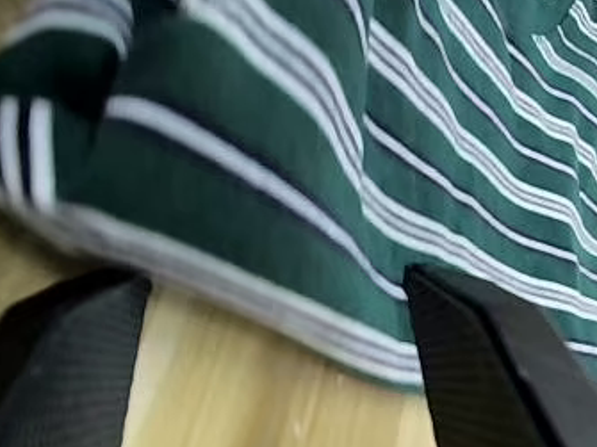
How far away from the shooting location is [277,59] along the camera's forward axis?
106mm

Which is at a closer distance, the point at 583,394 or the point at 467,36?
the point at 583,394

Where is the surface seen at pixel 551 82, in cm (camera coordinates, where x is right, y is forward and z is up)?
(11.4, 26.8, 6.4)

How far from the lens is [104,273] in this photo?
0.293ft

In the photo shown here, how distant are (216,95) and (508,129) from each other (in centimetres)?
16.9

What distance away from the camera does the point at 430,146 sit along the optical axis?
182 millimetres

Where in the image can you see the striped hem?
(234, 228)

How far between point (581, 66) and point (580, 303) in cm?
11.8

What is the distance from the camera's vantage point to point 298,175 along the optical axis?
10.8cm

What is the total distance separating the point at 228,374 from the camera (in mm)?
126

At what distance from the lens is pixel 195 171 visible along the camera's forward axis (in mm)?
94

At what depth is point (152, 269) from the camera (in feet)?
0.307

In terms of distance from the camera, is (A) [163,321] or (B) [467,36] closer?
(A) [163,321]

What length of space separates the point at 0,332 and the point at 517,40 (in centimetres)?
23.9

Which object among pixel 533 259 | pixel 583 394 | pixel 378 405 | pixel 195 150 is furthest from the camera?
pixel 533 259

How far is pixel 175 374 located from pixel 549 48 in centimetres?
23.8

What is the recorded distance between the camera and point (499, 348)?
0.071m

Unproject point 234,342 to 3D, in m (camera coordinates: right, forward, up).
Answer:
(-0.015, 0.128, -0.029)
